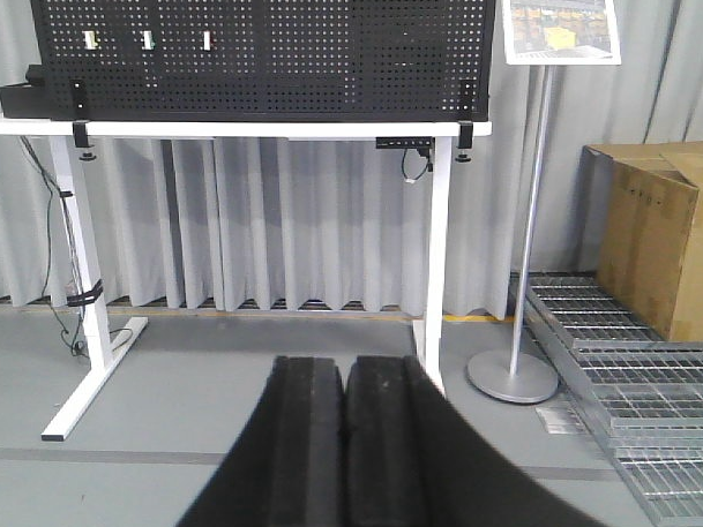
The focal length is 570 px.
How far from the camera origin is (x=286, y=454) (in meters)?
0.09

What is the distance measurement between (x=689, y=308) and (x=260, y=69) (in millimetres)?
1293

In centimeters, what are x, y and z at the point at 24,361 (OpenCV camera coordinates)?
(-108.3, 32.5, 191.3)

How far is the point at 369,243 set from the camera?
212.9 cm

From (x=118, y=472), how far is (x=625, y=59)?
2.03 metres

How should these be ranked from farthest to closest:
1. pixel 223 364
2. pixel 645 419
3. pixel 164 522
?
pixel 223 364 > pixel 645 419 > pixel 164 522

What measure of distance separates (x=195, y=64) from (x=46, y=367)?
1.19m

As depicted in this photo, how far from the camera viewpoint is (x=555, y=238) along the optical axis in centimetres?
227.9

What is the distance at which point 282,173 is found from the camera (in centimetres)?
202.2

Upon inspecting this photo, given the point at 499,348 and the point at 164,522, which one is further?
the point at 499,348

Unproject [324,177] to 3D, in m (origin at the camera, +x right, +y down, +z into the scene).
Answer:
(-0.095, -0.309, 2.029)

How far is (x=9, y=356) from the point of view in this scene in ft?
6.34

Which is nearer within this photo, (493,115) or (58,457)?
(58,457)

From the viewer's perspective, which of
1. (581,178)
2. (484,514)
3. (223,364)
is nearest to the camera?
(484,514)

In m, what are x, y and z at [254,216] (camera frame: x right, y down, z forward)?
(-0.355, -0.173, 2.085)

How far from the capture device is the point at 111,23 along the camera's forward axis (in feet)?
3.98

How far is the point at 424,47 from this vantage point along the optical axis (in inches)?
48.88

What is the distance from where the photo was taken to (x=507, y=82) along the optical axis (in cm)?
186.2

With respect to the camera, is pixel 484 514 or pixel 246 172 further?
pixel 246 172

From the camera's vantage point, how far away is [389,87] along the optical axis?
1273 millimetres

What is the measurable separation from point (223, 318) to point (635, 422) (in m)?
1.43

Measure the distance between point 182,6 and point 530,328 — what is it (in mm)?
1497

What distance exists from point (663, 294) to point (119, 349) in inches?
67.41
